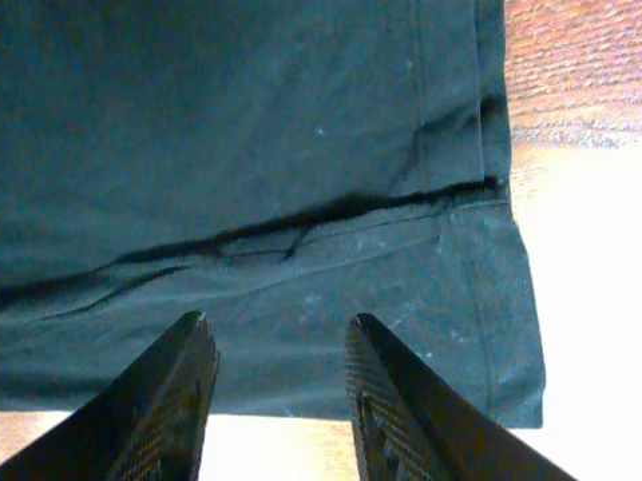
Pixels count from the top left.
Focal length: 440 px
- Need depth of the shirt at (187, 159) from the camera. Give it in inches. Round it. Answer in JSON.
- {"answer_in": 9}
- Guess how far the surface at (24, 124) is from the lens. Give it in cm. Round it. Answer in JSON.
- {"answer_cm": 23}
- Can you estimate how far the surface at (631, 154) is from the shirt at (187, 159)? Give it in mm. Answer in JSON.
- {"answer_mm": 193}
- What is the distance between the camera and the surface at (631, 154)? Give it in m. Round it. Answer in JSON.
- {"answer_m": 0.18}
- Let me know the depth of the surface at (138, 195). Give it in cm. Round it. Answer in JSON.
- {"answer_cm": 23}
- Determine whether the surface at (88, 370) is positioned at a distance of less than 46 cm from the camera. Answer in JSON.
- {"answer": true}
